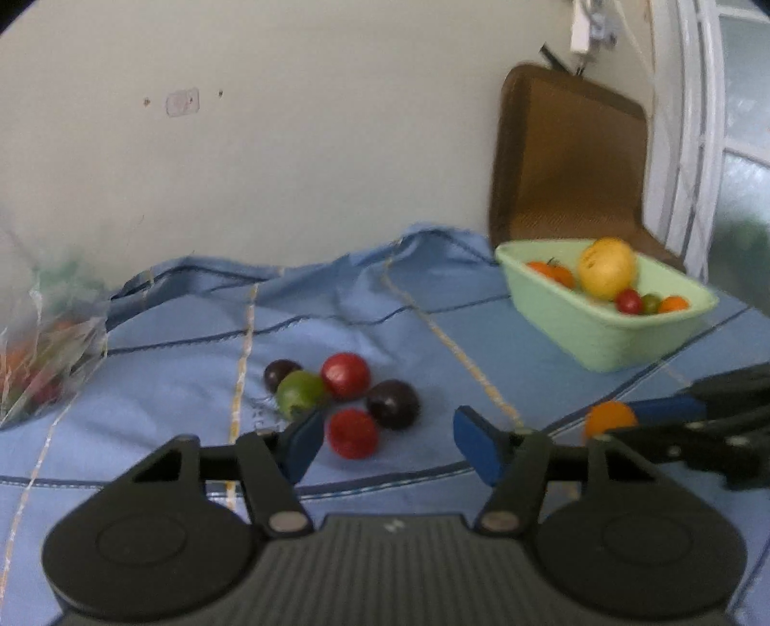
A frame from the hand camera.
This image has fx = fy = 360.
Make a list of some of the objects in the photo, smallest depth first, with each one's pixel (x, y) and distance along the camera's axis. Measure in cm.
- red cherry tomato: [352, 433]; 15.6 cm
- dark purple tomato: [394, 404]; 17.7 cm
- green tomato: [301, 392]; 18.2 cm
- red cherry tomato: [347, 375]; 19.7 cm
- dark purple tomato: [274, 373]; 20.1 cm
- light green plastic basket: [602, 338]; 20.4 cm
- green tomato: [651, 302]; 26.9 cm
- red cherry tomato: [628, 301]; 27.1 cm
- yellow round fruit: [607, 267]; 29.1 cm
- brown chair: [571, 154]; 39.9 cm

